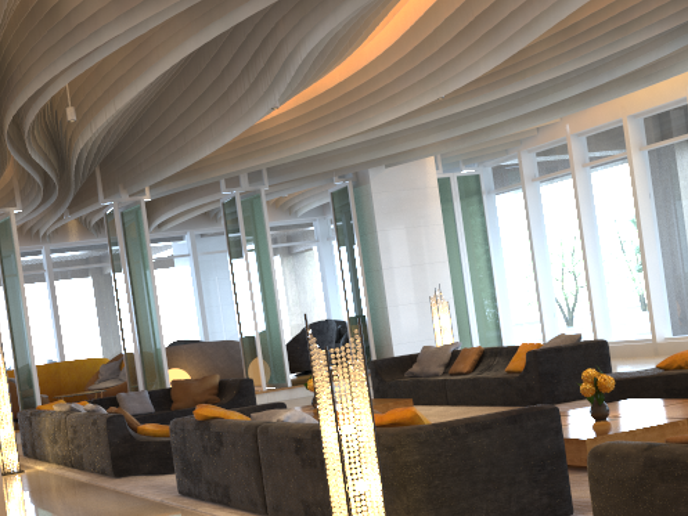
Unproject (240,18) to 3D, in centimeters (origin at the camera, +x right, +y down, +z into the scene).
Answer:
(-79, -181, 944)

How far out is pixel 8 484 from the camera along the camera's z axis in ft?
38.5

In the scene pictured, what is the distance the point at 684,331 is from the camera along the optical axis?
17.7m

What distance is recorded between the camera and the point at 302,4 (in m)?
10.2

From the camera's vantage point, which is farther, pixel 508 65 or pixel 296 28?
pixel 508 65

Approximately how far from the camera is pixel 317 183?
21.4 m

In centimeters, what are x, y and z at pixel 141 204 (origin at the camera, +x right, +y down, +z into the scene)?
(-309, -82, 1876)

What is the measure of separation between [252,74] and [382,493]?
26.2ft

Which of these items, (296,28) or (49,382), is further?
(49,382)

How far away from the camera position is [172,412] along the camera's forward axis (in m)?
14.7

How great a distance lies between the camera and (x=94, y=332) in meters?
25.7

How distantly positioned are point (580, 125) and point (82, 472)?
10328 millimetres

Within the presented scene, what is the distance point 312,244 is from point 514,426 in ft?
72.6

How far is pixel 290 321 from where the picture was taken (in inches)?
1086

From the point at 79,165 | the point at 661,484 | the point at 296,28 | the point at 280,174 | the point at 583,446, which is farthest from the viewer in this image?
the point at 280,174

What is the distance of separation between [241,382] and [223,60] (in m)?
4.44

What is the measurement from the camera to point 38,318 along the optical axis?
992 inches

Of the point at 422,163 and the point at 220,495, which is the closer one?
the point at 220,495

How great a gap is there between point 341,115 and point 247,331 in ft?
17.6

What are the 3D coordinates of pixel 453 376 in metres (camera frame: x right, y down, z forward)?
(1.25, 1.36, 14.00)

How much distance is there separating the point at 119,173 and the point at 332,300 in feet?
33.5

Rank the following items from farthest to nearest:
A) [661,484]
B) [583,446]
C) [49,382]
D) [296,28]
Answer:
[49,382], [296,28], [583,446], [661,484]

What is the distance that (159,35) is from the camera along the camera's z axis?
10.4 meters
